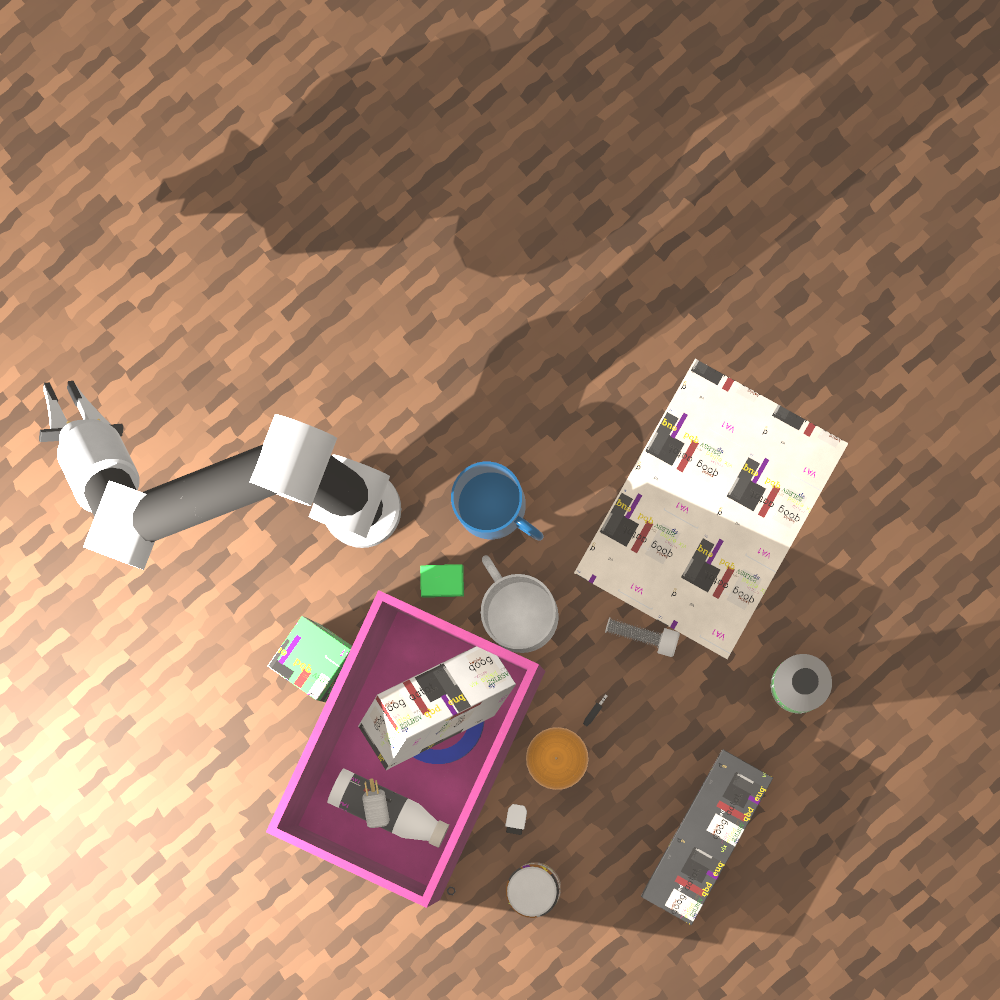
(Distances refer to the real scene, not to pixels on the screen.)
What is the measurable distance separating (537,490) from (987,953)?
76.4 centimetres

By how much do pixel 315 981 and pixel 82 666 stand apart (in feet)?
1.54

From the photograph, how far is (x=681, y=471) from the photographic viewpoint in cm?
371.9

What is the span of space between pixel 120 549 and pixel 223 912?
587mm

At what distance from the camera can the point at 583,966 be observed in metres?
3.67

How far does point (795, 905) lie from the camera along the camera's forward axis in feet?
12.03

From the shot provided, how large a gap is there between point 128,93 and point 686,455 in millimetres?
815

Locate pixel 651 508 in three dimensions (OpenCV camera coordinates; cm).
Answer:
(18.2, 1.0, 371.7)

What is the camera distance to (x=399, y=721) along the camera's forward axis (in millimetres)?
3528

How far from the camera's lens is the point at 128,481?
338.0 cm

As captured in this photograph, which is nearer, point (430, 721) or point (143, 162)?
point (430, 721)

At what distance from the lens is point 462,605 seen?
12.196 ft

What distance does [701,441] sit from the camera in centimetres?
372.1

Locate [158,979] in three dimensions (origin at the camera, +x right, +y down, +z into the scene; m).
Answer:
(-0.407, 0.572, 3.695)

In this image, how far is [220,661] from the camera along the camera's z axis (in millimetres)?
3725
